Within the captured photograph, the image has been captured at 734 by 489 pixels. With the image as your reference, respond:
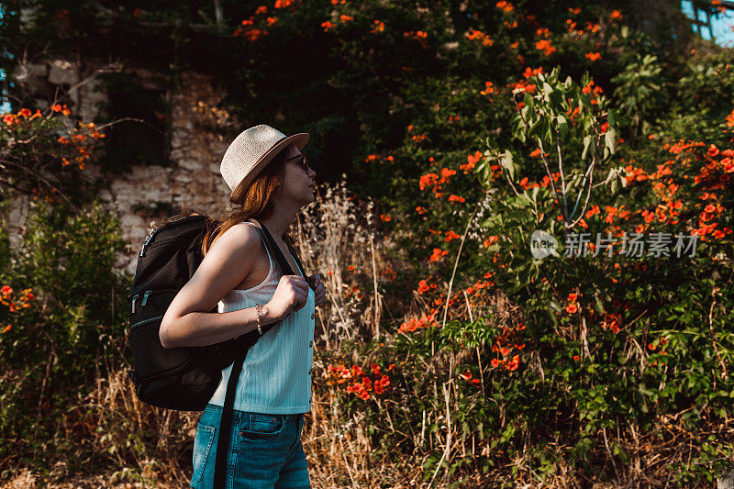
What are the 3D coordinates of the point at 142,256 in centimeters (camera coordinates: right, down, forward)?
(-61, 3, 137)

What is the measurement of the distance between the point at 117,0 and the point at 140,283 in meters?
6.86

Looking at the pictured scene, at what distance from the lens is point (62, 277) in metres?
3.42

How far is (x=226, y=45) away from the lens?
644 cm

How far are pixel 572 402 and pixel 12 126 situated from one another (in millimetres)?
4783

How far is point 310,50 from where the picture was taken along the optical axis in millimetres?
6395

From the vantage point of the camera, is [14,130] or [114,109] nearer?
[14,130]

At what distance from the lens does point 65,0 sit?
571 centimetres

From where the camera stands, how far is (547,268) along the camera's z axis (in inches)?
109

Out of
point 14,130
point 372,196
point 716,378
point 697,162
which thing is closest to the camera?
point 716,378

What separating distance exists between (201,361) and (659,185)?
337 cm

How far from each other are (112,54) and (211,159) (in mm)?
1766

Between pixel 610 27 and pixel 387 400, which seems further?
pixel 610 27

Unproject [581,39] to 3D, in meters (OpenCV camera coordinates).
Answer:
(2.63, -2.51, 6.14)

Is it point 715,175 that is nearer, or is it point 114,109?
point 715,175

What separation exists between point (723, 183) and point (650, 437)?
1.63 metres

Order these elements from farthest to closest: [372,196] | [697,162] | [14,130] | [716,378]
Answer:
[372,196], [14,130], [697,162], [716,378]

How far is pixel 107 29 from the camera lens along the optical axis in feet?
20.1

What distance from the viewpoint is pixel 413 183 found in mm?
5273

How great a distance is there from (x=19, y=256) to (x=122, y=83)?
10.6ft

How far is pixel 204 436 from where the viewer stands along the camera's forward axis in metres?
1.28

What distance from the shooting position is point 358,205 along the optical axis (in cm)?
581

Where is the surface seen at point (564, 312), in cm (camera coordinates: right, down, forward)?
(117, 40, 296)
